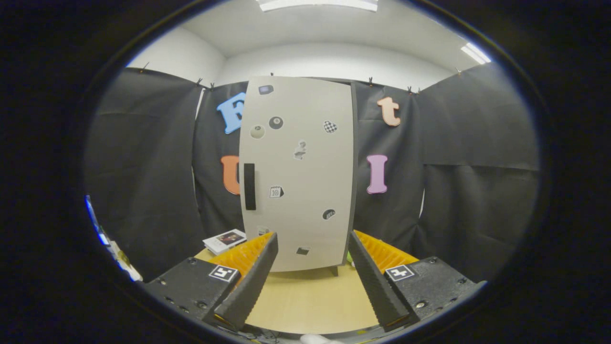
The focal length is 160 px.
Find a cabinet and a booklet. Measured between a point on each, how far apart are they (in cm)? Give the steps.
Cabinet: at (298, 172), depth ≈ 41.4 cm
Booklet: at (225, 240), depth ≈ 72.0 cm
Difference across the image ≈ 61.2 cm
Depth difference = 72.0 − 41.4 = 30.6 cm
Total distance = √(difference across the image² + depth difference²) = √(61.2² + 30.6²) = 68.4 cm
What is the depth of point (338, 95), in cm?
41.0
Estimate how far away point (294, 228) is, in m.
0.432
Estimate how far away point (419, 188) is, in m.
1.011
